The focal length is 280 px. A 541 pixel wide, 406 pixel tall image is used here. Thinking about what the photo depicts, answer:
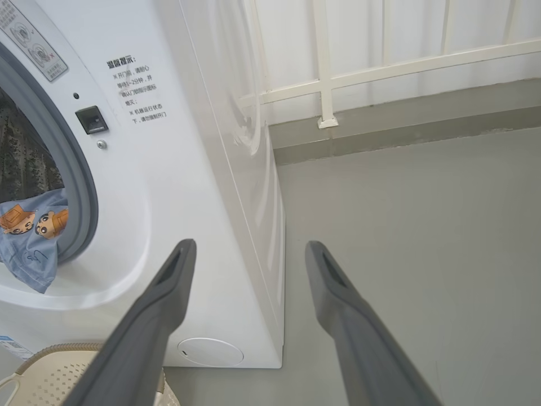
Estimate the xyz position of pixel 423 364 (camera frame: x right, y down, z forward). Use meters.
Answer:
(0.221, 0.234, 0.416)

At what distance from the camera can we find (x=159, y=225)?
0.866 feet

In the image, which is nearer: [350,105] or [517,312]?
[517,312]

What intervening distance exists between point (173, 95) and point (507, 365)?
535 millimetres

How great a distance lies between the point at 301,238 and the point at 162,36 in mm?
555

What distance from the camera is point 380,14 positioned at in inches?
30.52

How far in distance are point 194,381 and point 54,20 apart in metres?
0.524

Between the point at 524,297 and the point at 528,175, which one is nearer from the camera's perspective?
the point at 524,297

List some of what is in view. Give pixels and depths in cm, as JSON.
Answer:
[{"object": "white railing", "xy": [386, 67], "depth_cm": 84.4}]

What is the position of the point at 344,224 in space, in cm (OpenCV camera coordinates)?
(17.5, 5.0, 68.1)

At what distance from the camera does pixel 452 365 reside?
1.340 feet

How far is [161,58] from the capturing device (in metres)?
0.175

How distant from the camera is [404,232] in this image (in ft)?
2.038

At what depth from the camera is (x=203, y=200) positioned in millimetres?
243

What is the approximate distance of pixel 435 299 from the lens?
1.613ft

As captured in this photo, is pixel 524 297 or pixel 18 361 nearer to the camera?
pixel 524 297

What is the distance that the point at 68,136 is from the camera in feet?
0.767

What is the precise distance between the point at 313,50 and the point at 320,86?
0.346ft
